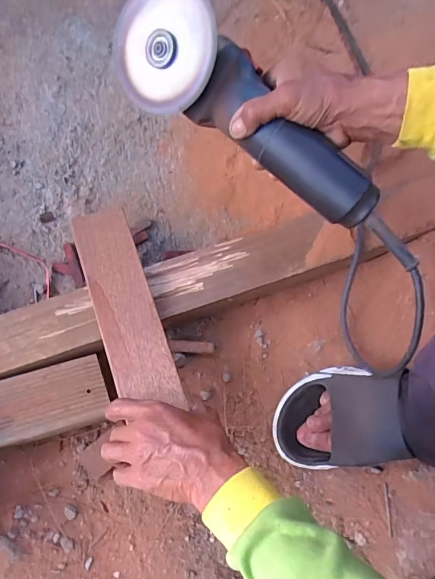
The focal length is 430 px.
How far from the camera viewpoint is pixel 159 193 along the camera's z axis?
58.4 centimetres

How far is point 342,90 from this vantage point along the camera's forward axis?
1.333 ft

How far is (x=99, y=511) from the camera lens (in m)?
0.424

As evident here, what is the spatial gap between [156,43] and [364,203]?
0.236 meters

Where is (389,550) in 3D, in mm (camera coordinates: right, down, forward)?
(188, 290, 452)

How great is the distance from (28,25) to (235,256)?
0.469 meters

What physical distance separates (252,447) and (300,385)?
0.091 m

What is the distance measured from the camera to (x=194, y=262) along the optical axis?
0.504 m

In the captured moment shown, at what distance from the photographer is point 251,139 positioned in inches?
17.37

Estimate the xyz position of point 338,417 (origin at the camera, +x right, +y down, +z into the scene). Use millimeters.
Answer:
(130, 144, 467)

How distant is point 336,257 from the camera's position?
20.65 inches

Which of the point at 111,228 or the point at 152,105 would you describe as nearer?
the point at 152,105

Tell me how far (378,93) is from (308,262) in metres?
0.176

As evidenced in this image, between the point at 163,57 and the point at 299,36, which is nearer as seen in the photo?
the point at 163,57

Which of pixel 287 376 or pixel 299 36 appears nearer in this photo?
pixel 287 376

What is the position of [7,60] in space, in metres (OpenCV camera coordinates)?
(-0.296, -0.310, 0.622)

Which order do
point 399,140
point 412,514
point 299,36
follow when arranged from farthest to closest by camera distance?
point 299,36
point 412,514
point 399,140

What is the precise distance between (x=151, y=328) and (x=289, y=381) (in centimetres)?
18.6

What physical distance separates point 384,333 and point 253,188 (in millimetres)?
248

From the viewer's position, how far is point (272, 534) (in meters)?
0.268

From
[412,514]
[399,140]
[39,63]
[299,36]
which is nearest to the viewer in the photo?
[399,140]

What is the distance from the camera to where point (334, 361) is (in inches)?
20.58

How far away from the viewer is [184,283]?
1.617 ft
